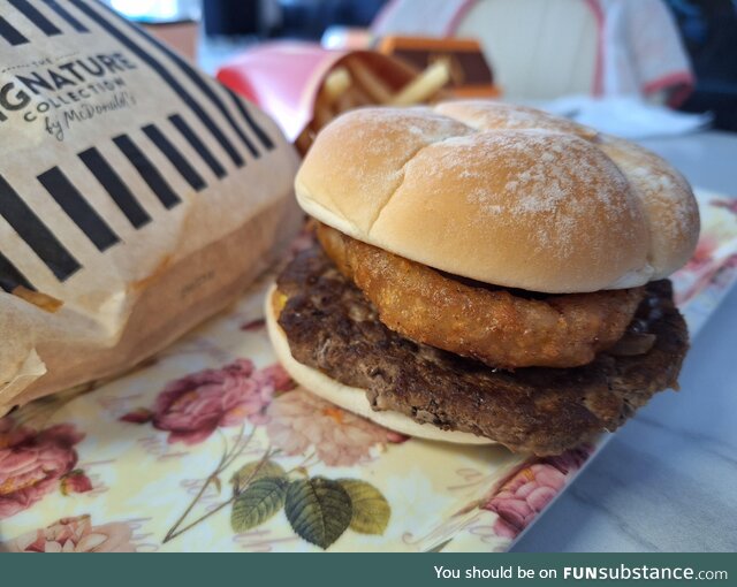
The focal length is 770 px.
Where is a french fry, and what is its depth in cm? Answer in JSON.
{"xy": [424, 84], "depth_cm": 36.0}
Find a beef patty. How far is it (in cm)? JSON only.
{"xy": [471, 383], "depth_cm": 19.9}
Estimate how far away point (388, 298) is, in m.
0.20
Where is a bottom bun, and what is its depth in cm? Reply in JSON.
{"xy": [352, 394], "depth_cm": 21.3}
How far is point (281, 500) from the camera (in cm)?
19.6
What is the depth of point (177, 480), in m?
0.20
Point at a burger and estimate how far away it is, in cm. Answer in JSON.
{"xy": [484, 274], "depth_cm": 18.8}
